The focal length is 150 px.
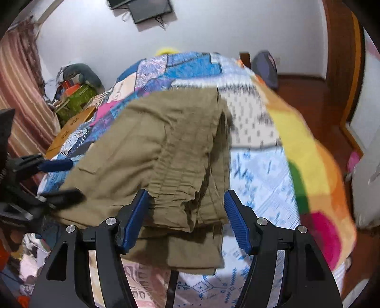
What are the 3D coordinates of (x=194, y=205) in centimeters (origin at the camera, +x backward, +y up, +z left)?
(-12.0, -4.0, -0.7)

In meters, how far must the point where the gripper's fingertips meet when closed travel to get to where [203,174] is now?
0.026

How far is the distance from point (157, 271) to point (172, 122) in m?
0.164

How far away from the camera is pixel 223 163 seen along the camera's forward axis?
0.529 feet

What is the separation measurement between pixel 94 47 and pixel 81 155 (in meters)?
1.753

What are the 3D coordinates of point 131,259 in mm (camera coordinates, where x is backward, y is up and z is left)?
(-108, -98, 52)

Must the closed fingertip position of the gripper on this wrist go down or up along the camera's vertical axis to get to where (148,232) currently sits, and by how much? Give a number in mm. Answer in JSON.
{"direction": "down", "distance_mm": 31}

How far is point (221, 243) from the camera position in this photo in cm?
11.6

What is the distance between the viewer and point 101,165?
0.467 feet

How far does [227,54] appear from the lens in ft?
4.027

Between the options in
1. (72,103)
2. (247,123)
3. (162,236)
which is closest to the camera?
(162,236)

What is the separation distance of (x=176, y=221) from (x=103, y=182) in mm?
84

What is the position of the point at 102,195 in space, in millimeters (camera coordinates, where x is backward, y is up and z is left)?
(-124, -38, 82)

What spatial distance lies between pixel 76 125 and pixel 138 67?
0.505 metres

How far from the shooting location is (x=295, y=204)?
0.127 meters

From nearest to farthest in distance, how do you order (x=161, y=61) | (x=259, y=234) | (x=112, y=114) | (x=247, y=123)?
(x=259, y=234) < (x=247, y=123) < (x=112, y=114) < (x=161, y=61)

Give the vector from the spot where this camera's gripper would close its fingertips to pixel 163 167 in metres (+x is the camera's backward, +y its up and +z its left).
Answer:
(-0.006, 0.027, 0.022)

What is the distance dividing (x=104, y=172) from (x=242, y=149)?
0.594ft

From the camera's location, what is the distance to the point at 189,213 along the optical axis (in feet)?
0.378

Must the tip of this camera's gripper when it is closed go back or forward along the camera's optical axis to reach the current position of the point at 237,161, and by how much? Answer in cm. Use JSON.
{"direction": "forward", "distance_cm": 5.8}

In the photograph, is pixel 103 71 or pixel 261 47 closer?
pixel 261 47

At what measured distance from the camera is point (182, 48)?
1.210 m

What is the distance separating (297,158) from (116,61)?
1.822 m

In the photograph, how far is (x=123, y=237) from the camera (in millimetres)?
63

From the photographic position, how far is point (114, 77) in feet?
4.681

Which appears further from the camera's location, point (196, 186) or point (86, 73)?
point (86, 73)

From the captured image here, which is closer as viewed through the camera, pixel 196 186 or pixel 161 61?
pixel 196 186
